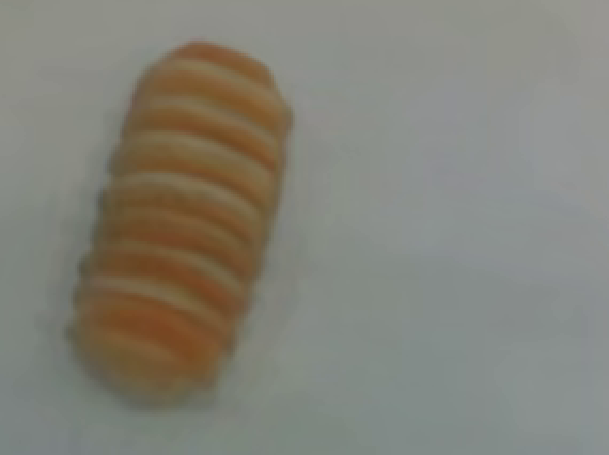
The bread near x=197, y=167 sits 468 mm from the camera.
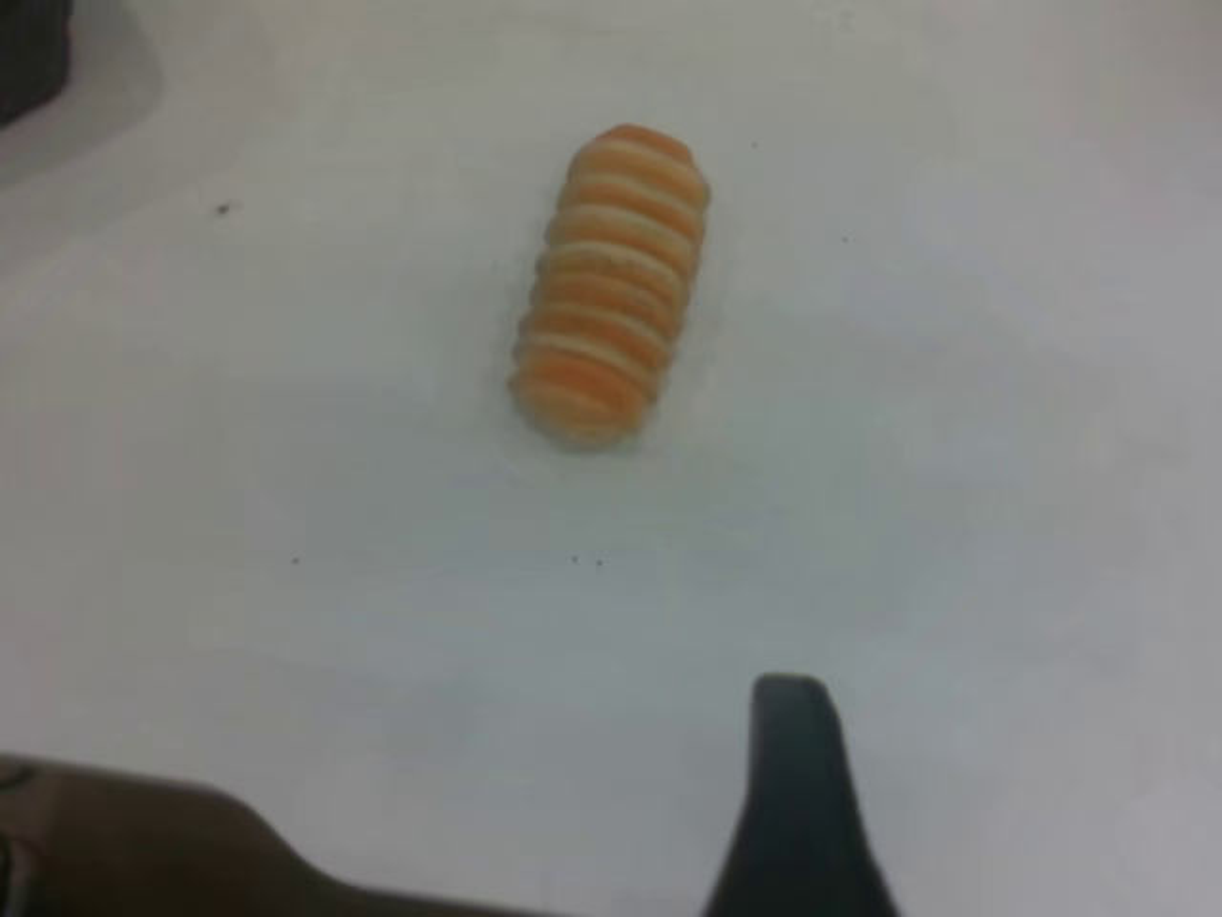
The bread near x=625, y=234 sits 468 mm from the camera.
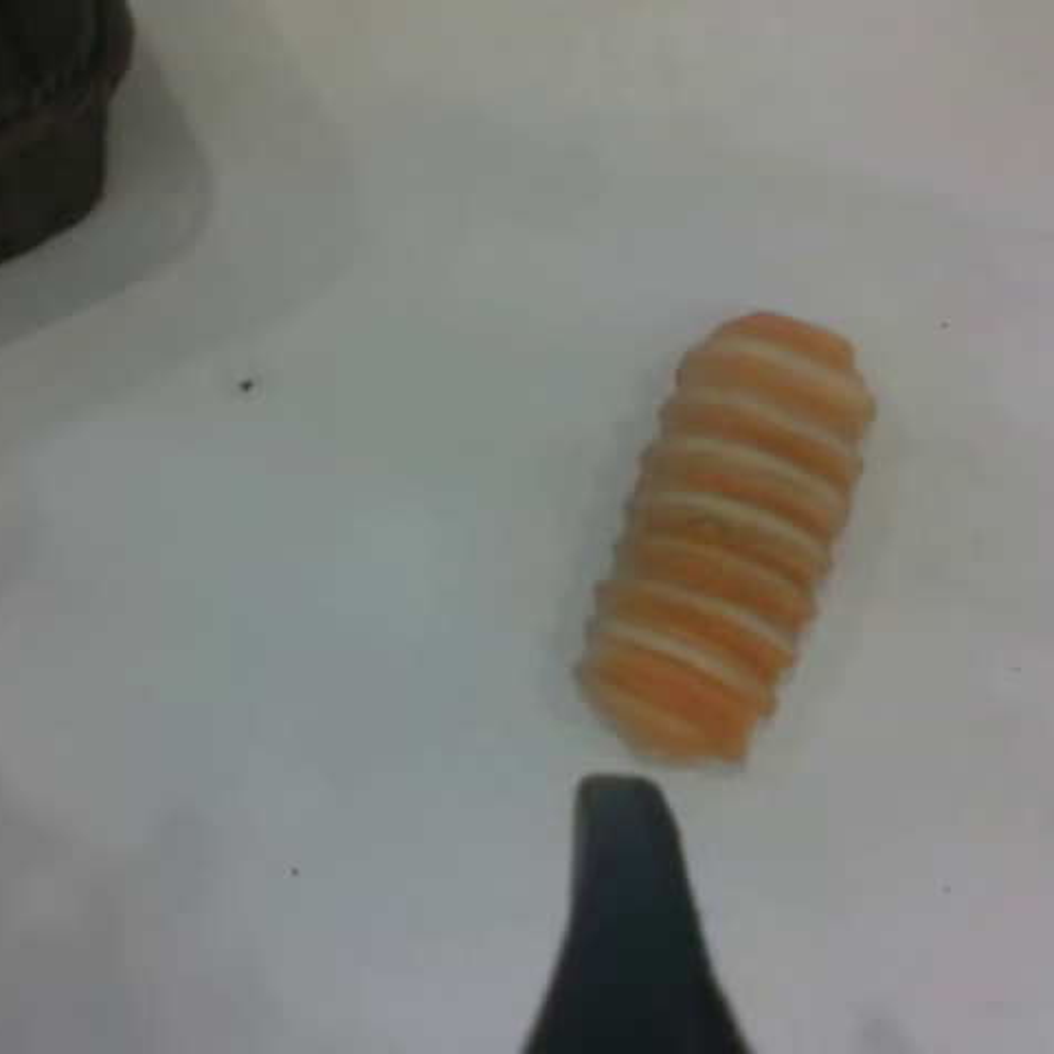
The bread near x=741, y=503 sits 397 mm from the camera.
